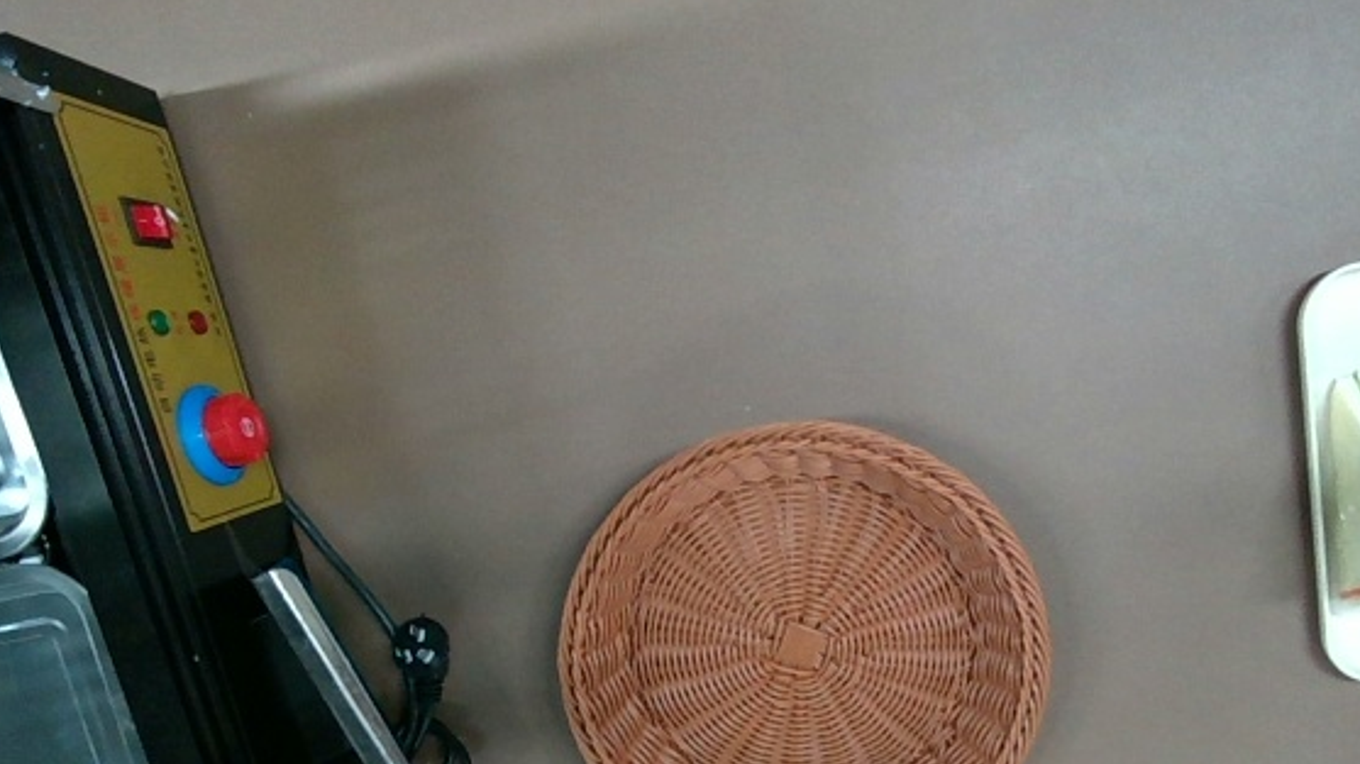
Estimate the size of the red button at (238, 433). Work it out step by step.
True size ~ 4.1 cm
Edges: (219, 396), (252, 461)
Size in pixels = sqrt((252 - 219)**2 + (461 - 396)**2) = 73 px
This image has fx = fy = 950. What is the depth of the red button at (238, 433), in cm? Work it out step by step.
Depth = focal length * true size / size in pixels = 950 * 4.1 / 73 = 53.4 cm
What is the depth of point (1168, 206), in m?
0.561
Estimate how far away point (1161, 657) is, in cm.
61.5
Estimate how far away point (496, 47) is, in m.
0.558
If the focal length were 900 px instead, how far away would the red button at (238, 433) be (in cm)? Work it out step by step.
Depth = focal length * true size / size in pixels = 900 * 4.1 / 73 = 50.5 cm
